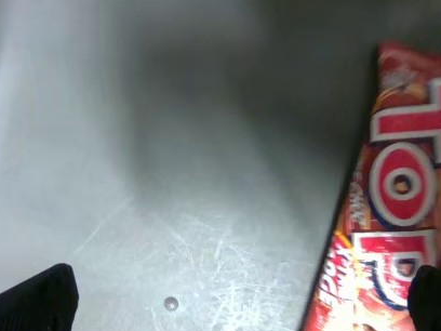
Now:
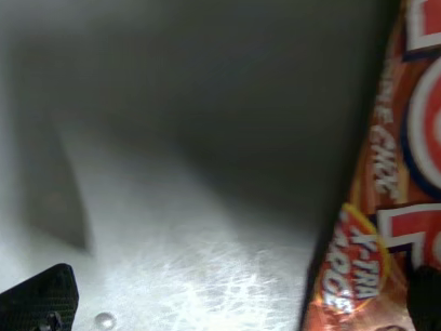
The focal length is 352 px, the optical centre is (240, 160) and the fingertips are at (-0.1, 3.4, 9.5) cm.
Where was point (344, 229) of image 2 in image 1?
[332, 246]
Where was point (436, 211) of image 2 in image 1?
[387, 237]
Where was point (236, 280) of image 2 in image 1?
[264, 282]
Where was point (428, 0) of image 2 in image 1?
[381, 116]
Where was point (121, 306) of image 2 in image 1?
[183, 293]
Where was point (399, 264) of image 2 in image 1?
[367, 273]
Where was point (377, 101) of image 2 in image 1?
[355, 168]
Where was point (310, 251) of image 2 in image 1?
[315, 265]
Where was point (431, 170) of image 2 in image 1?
[383, 210]
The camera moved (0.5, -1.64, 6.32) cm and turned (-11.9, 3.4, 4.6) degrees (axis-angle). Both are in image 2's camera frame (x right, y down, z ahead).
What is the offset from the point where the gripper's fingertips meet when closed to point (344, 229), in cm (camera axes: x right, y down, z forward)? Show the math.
In image 1: (332, 246)
Lens distortion: small
Without the rotation = (332, 246) rotated by (11.9, -3.4, -4.6) degrees = (311, 164)
Disparity in y = 164 - 229 = -65 px
Pixels from centre = 164 - 160 = 4 px
Depth = (focal length * move down - pixels from centre * move ahead) / disparity = (352 * (-1.64) - 4 * 6.32) / (-65) = (-577.28 - 25.28) / (-65) = -602.56 / (-65) = 9.3 cm
Right of the camera = (x - centre x) * depth / focal length = (344 - 240) * 9.3 / 352 = 2.7 cm
Down from the camera = (y - centre y) * depth / focal length = (229 - 160) * 9.3 / 352 = 1.8 cm
Offset = (right, down, depth) - fingertips = (2.7, 1.8, 9.3) - (-0.1, 3.4, 9.5) = (2.8, -1.6, -0.2) cm
Between the fingers? maybe
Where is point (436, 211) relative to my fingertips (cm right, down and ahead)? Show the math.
In image 1: (387, 237)
Lens distortion: small
Without the rotation = (387, 237) rotated by (11.9, -3.4, -4.6) degrees = (363, 151)
Disparity in x = 363 - 436 = -73 px
Pixels from centre = 363 - 240 = 123 px
Depth = (focal length * move right - pixels from centre * move ahead) / disparity = (352 * 0.5 - 123 * 6.32) / (-73) = (176 - 777.36) / (-73) = -601.36 / (-73) = 8.2 cm
Right of the camera = (x - centre x) * depth / focal length = (436 - 240) * 8.2 / 352 = 4.6 cm
Down from the camera = (y - centre y) * depth / focal length = (211 - 160) * 8.2 / 352 = 1.2 cm
Offset = (right, down, depth) - fingertips = (4.6, 1.2, 8.2) - (-0.1, 3.4, 9.5) = (4.7, -2.2, -1.3) cm
Between the fingers? no
